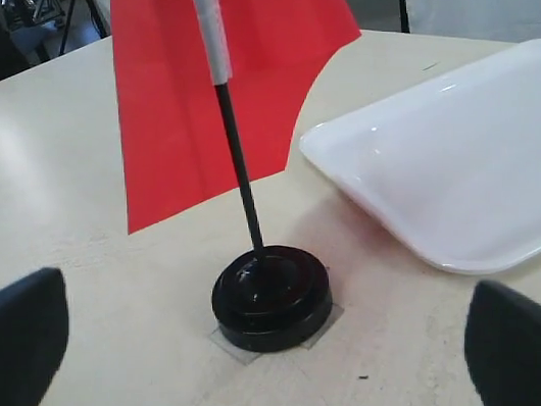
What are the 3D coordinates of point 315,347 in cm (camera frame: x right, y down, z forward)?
(2.3, 7.3, 26.0)

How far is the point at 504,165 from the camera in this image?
1.138ft

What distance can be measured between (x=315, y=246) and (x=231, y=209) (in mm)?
82

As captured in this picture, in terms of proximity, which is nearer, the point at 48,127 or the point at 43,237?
the point at 43,237

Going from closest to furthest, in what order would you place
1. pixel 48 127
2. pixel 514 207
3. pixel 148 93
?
pixel 148 93 → pixel 514 207 → pixel 48 127

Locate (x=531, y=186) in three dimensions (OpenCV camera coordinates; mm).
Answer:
(165, -11, 326)

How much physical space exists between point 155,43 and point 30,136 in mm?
434

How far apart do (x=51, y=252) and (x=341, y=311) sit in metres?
0.23

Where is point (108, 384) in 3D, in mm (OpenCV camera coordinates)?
(-86, 96, 270)

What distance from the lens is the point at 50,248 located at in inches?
15.19

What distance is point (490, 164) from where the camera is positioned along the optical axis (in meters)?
0.35

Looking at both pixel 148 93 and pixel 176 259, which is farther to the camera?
pixel 176 259

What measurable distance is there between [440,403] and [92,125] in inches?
18.47

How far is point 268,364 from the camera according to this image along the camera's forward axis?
0.26 metres

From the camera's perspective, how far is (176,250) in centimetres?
34.9

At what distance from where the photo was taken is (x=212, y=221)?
36.7 cm

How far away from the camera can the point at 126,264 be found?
0.35m

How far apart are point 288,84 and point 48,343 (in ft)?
0.61

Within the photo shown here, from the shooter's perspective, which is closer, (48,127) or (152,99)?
(152,99)

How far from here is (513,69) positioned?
0.45 metres

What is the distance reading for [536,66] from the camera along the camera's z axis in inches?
17.65

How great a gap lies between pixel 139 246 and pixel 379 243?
170 mm

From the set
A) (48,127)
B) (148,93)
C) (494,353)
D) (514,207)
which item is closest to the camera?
(494,353)
